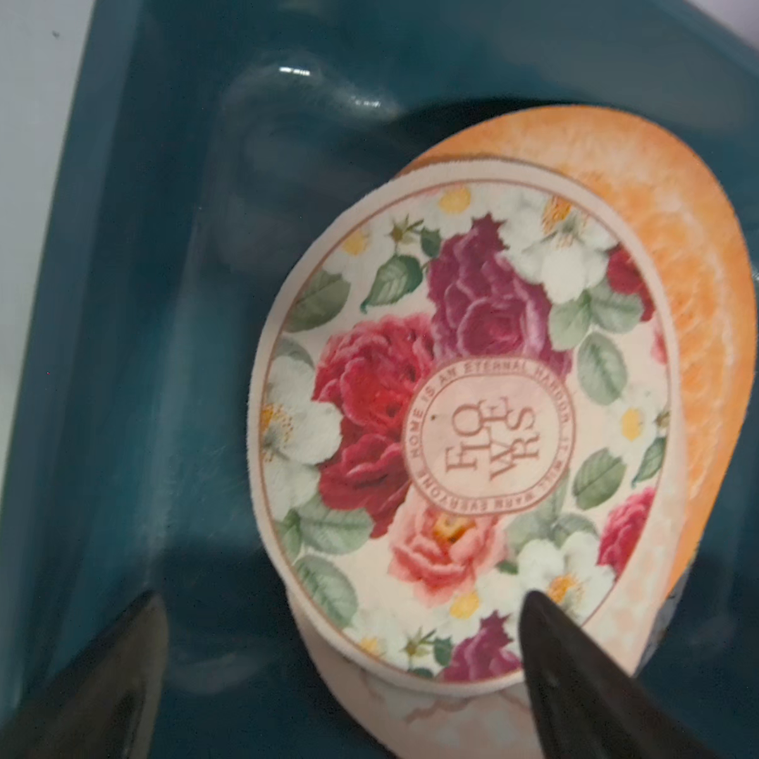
[INFO] forward reach from fingertips to the rose coaster at (466,412): 2.7 in
[INFO] lateral move to align with the rose coaster at (466,412): Right by 1.6 in
